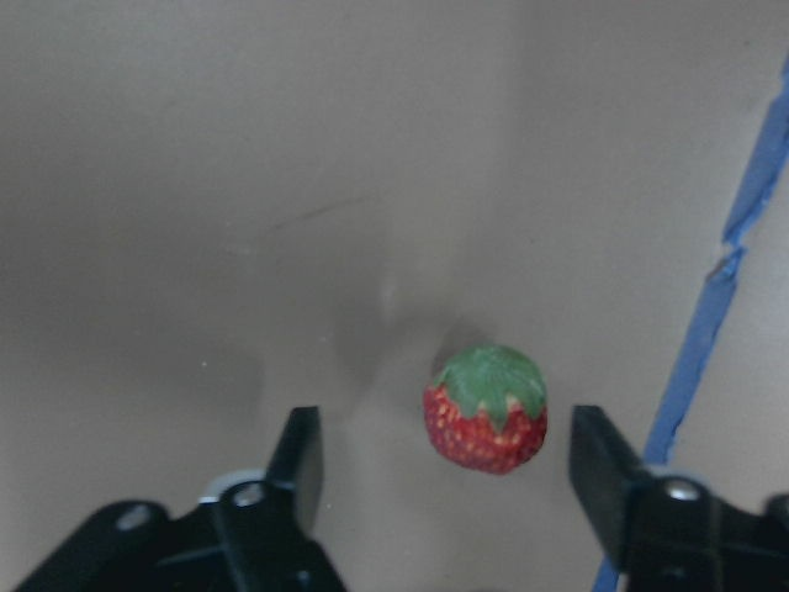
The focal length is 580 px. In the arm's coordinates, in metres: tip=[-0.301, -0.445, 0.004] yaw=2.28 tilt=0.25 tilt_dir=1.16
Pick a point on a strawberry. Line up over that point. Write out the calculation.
Strawberry: at (486, 412)
Where the gripper would land: (446, 434)
Offset right in the image ≈ 0.006 m
Offset up in the image ≈ 0.020 m
Image right, in the arm's axes = (cos(yaw), sin(yaw)) = (cos(2.28), sin(2.28)) = (-0.651, 0.759)
Image up, in the arm's axes = (-sin(yaw), cos(yaw)) = (-0.759, -0.651)
Move = offset right × image right + offset up × image up = 0.006 × (-0.651, 0.759) + 0.020 × (-0.759, -0.651) = (-0.019, -0.008) m
New position = tip + move = (-0.301, -0.445) + (-0.019, -0.008) = (-0.320, -0.453) m
Length of the move = √((-0.019)² + (-0.008)²) = 0.021 m
Lined up already (within 0.02 m)? 0.021 ≥ 0.02, so no
